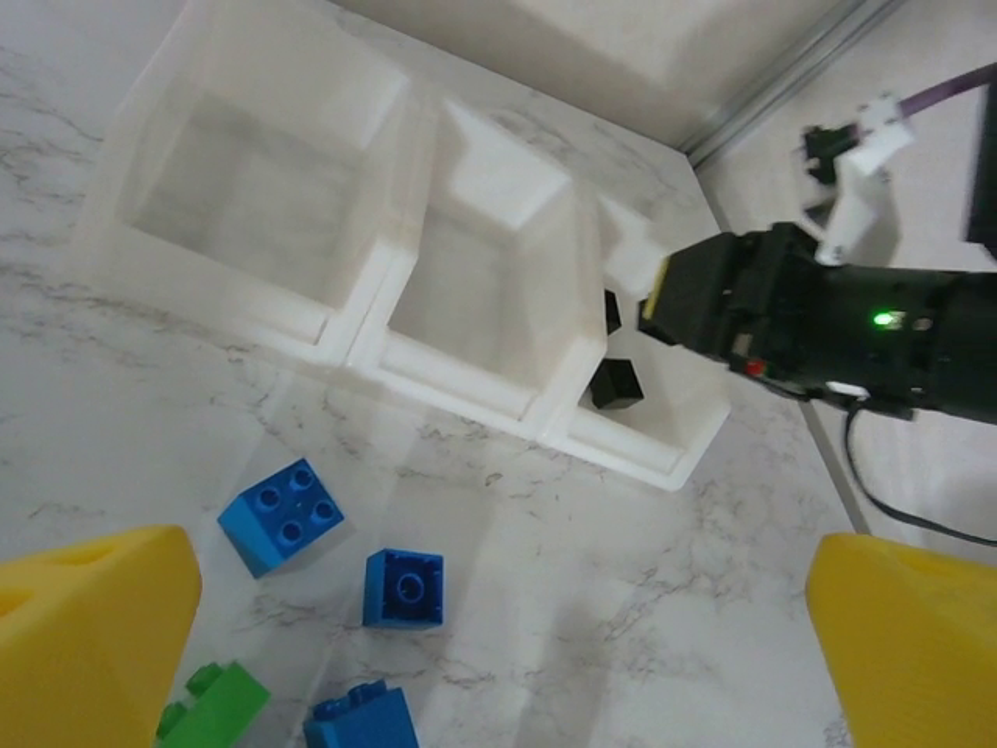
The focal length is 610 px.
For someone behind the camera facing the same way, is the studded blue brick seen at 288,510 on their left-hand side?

yes

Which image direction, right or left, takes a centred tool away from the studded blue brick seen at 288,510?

right

